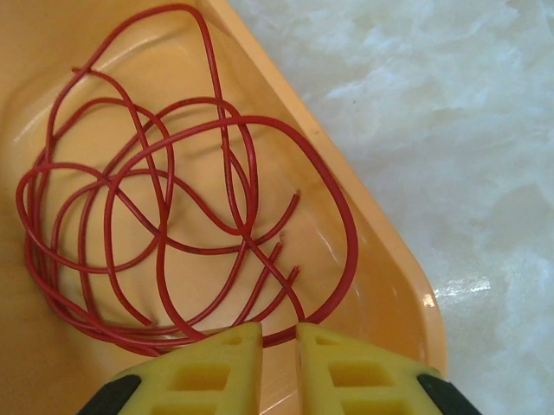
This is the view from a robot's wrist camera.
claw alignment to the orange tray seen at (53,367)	Left 4.1 inches, then down 2.4 inches
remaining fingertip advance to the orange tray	1.6 inches
